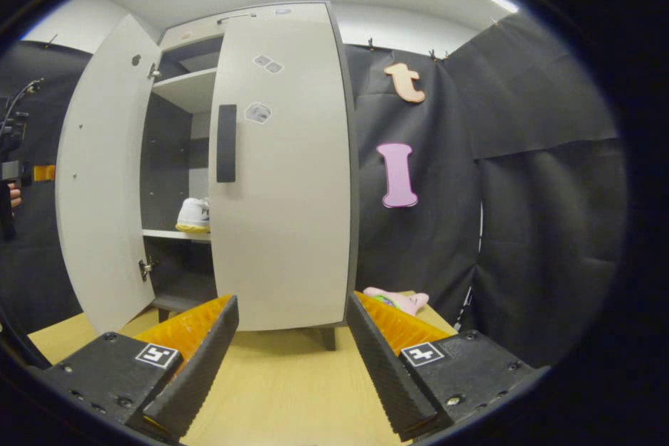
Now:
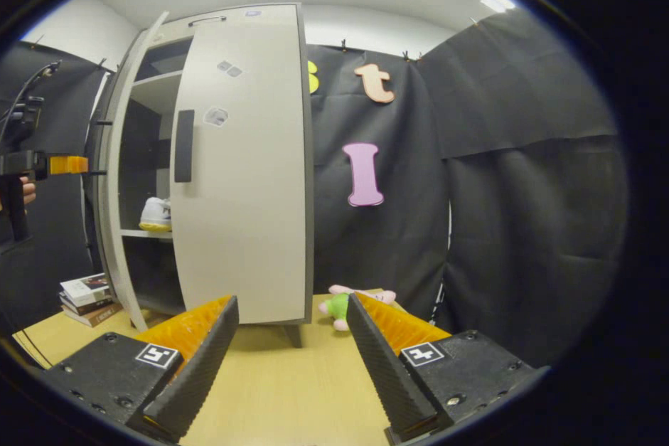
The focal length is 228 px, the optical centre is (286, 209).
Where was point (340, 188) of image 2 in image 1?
[375, 189]
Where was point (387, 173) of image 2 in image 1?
[421, 174]
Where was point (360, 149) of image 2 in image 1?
[394, 150]
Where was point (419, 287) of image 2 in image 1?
[449, 289]
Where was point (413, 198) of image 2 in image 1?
[446, 200]
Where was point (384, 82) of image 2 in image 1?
[415, 81]
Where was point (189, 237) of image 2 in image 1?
[227, 239]
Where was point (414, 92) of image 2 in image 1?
[444, 91]
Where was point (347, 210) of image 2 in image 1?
[381, 211]
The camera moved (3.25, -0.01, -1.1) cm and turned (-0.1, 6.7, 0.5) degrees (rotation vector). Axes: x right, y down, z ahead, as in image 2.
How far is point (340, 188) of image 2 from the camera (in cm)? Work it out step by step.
Same point in image 1: (375, 189)
Lens distortion: small
With the camera's turn undone = (375, 189) rotated by (0.1, -6.7, -0.5) degrees = (345, 189)
Parallax in x = 345 − 340 = 5 px, too small to triangulate
Estimated depth ≈ 95.3 cm
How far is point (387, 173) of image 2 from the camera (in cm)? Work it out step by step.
Same point in image 1: (421, 174)
Lens distortion: too large to triangulate
Estimated depth ≈ 94.0 cm
